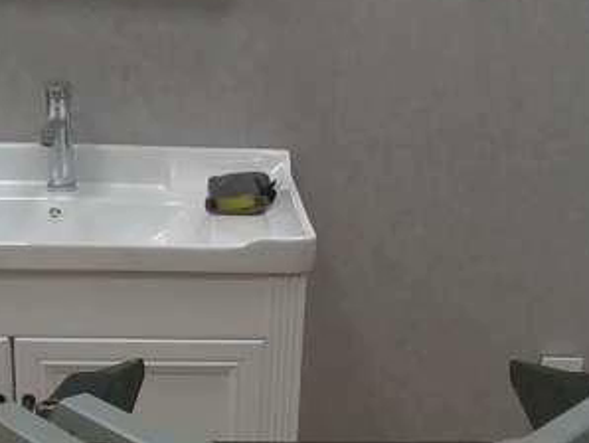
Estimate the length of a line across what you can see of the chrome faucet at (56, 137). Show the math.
Real span ≈ 18.9 cm
Edges: (53, 81), (60, 190)
Apparent span = √((60 − 53)² + (190 − 81)²) = 109 px
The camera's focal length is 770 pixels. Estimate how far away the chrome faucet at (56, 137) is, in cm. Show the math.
Depth = focal length × real span / apparent span = 770 × 18.9 / 109 = 133.5 cm
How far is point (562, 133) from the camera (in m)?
1.481
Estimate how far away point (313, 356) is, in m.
1.549
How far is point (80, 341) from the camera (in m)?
1.016
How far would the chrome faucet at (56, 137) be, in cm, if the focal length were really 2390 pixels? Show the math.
Depth = focal length × real span / apparent span = 2390 × 18.9 / 109 = 414.4 cm
